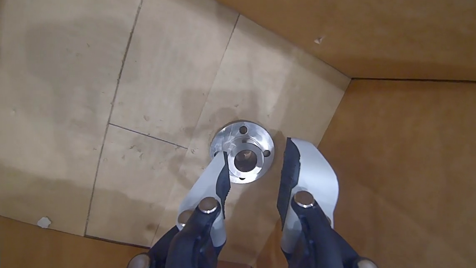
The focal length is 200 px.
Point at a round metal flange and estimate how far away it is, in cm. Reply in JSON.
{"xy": [248, 146], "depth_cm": 16.4}
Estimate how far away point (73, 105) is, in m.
0.138
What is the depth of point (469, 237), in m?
0.076
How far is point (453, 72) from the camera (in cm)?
8.9
